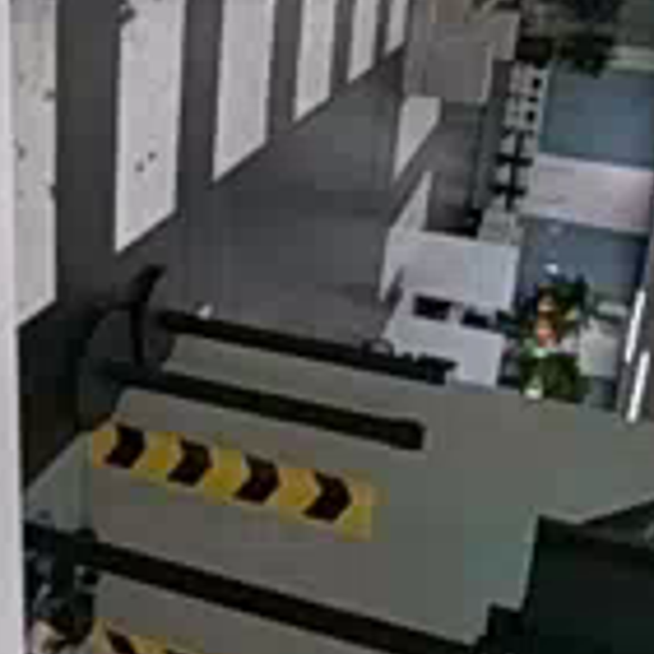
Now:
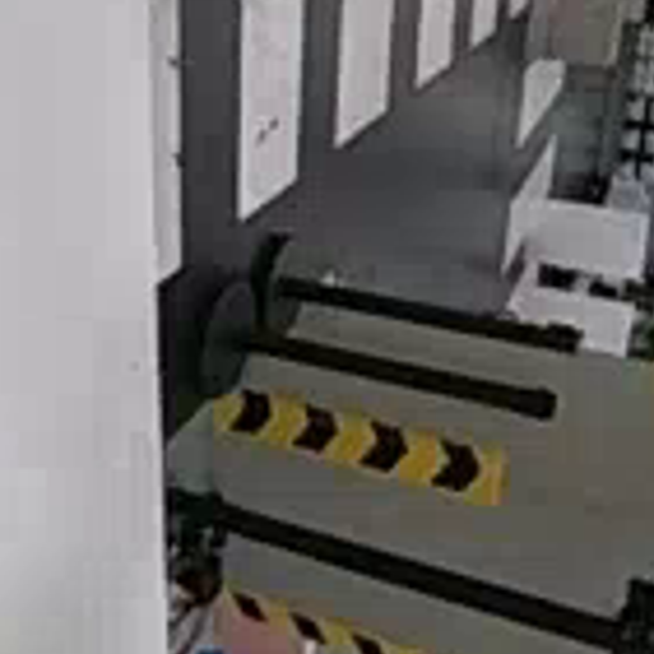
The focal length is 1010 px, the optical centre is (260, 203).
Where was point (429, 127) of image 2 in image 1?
[307, 161]
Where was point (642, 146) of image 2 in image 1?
[513, 180]
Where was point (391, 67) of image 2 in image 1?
[270, 102]
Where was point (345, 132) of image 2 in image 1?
[223, 165]
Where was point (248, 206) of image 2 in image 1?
[124, 239]
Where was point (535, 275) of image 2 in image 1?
[410, 306]
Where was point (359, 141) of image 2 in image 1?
[237, 175]
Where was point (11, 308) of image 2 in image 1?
out of view
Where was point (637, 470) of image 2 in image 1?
[501, 498]
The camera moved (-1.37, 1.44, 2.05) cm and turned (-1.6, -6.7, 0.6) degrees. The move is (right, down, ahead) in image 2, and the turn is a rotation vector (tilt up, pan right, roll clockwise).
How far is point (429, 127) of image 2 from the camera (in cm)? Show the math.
Same point in image 1: (307, 161)
Lens distortion: small
With the camera's turn undone = (307, 161) rotated by (1.6, 6.7, -0.6) degrees = (426, 131)
Disparity in y = 131 − 127 = 4 px, too small to triangulate
Estimated depth ≈ 447.9 cm
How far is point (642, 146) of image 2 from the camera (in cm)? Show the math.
Same point in image 1: (513, 180)
Lens distortion: small
With the camera's turn undone = (513, 180) rotated by (1.6, 6.7, -0.6) degrees = (643, 147)
Disparity in x = 643 − 642 = 1 px, too small to triangulate
Estimated depth ≈ 1491.5 cm
